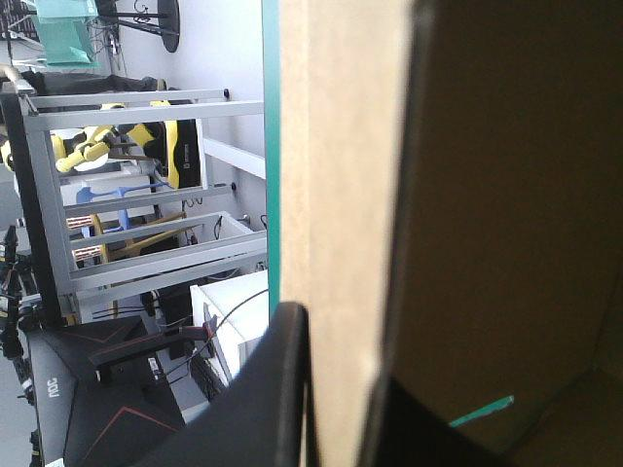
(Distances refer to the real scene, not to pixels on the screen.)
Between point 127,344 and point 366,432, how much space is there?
1419mm

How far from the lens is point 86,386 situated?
1258 millimetres

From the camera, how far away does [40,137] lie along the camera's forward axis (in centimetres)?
153.2

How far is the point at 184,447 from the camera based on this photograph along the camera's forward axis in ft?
0.20

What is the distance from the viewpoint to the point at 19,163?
1475 mm

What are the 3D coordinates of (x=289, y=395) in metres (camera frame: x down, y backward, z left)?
(0.030, -0.077, 0.003)

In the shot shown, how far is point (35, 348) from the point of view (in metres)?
1.40

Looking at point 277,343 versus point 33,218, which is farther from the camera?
point 33,218

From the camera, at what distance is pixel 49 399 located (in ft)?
3.98

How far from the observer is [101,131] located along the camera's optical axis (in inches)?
126.57

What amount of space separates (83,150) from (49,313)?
187.3 cm

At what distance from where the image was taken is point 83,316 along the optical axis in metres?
1.62

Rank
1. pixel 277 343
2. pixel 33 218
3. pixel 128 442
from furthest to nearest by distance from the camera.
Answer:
pixel 33 218, pixel 128 442, pixel 277 343

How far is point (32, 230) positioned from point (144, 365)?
57.1 centimetres

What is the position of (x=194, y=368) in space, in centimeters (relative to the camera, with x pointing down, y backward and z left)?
(56.7, -172.3, 40.3)

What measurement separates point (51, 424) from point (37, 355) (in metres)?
0.29

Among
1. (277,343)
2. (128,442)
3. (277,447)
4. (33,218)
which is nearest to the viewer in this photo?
(277,447)

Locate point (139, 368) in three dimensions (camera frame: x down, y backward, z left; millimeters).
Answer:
(444, -1354, 468)

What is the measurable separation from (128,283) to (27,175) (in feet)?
1.59

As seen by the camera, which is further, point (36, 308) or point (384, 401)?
point (36, 308)

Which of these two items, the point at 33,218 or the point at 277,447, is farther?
the point at 33,218

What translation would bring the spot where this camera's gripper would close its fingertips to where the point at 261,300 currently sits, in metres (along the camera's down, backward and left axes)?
(0.266, -1.457, 0.153)

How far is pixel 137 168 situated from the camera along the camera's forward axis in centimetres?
359.4

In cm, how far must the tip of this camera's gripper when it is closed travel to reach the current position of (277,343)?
2.8

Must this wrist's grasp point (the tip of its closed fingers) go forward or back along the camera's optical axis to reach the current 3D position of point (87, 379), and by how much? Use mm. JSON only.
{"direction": "forward", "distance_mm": 1165}

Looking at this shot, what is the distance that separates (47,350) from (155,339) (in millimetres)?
306
